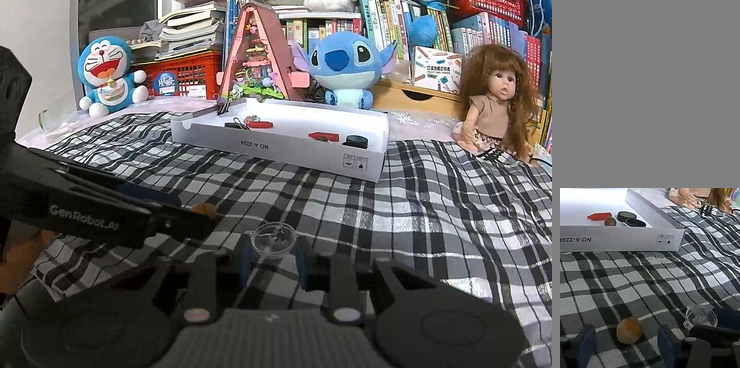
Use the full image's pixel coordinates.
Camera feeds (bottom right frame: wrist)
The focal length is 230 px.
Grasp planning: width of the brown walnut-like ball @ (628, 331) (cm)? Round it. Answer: 2 centimeters
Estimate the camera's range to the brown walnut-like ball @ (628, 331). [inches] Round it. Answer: 7 inches
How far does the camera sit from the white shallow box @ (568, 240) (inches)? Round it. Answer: 10 inches
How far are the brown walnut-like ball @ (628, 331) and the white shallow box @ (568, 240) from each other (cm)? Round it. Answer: 14 centimeters
